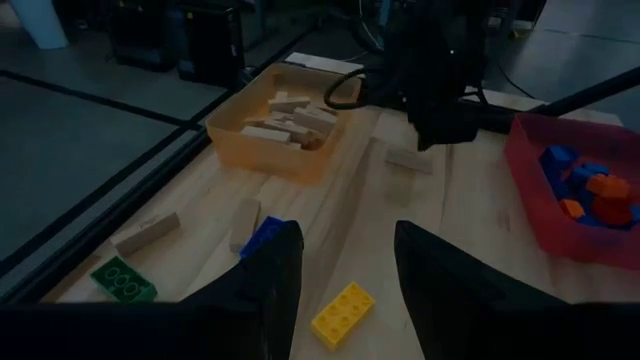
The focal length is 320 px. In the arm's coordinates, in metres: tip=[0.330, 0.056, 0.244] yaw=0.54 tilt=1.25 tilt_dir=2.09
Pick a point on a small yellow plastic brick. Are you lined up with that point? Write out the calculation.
Small yellow plastic brick: pixel (336, 320)
Spot straight below the gripper: below the image
Gap right in the image ≈ 0.018 m
Gap up in the image ≈ 0.091 m
Image right, in the arm's axes = (cos(yaw), sin(yaw)) = (cos(0.54), sin(0.54)) = (0.858, 0.514)
Image up, in the arm's axes = (-sin(yaw), cos(yaw)) = (-0.514, 0.858)
Move = gap right × image right + gap up × image up = 0.018 × (0.858, 0.514) + 0.091 × (-0.514, 0.858) = (-0.031, 0.087) m
Goal = tip + move = (0.330, 0.056) + (-0.031, 0.087) = (0.299, 0.143) m
Length of the move = √((-0.031)² + 0.087²) = 0.092 m
Lined up (within 0.02 m)? 0.092 ≥ 0.02, so no
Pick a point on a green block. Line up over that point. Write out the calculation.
Green block: pixel (116, 278)
Spot straight below the gripper: below the image
Gap right in the image ≈ -0.212 m
Gap up in the image ≈ 0.126 m
Image right, in the arm's axes = (cos(yaw), sin(yaw)) = (cos(0.54), sin(0.54)) = (0.858, 0.514)
Image up, in the arm's axes = (-sin(yaw), cos(yaw)) = (-0.514, 0.858)
Move = gap right × image right + gap up × image up = -0.212 × (0.858, 0.514) + 0.126 × (-0.514, 0.858) = (-0.247, -0.001) m
Goal = tip + move = (0.330, 0.056) + (-0.247, -0.001) = (0.083, 0.055) m
Length of the move = √((-0.247)² + (-0.001)²) = 0.247 m
Lined up already (within 0.02 m)? 0.247 ≥ 0.02, so no
